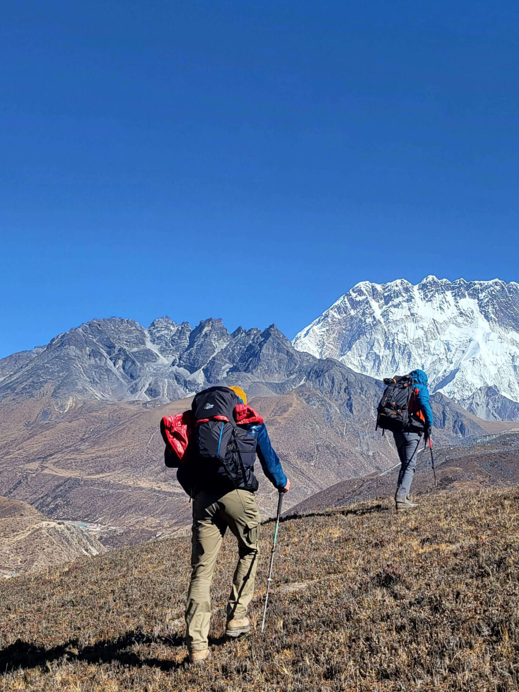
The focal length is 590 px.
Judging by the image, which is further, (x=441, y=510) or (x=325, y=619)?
(x=441, y=510)

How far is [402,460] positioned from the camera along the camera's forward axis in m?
15.5

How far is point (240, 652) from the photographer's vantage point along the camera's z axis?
7.37m

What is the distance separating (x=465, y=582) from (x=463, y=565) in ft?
3.13

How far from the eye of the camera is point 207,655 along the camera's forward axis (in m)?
7.18

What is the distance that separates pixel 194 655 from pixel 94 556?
1647 cm

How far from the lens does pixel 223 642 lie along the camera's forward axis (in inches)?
313

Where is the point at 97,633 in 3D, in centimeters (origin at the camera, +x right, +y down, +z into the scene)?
(-296, 533, 1047)

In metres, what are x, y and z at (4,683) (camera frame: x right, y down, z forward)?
(-3.75, 5.02, 8.42)

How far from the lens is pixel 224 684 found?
21.1 ft

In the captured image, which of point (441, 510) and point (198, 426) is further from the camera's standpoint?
point (441, 510)

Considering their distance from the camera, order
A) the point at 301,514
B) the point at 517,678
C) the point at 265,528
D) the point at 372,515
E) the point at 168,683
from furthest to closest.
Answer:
the point at 301,514
the point at 372,515
the point at 265,528
the point at 168,683
the point at 517,678

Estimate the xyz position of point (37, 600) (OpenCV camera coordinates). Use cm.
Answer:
(-601, 704, 1582)

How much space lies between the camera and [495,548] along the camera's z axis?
9260mm

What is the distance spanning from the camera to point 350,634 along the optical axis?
7239mm

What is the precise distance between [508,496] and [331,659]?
10.5m

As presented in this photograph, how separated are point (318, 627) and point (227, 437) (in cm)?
315

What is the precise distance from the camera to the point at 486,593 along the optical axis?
23.7ft

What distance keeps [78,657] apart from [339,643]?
4527 mm

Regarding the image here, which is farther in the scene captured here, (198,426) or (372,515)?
(372,515)

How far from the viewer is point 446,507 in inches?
600

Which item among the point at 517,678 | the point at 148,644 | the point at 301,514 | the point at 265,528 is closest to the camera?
the point at 517,678

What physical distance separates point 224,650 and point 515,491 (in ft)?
37.6
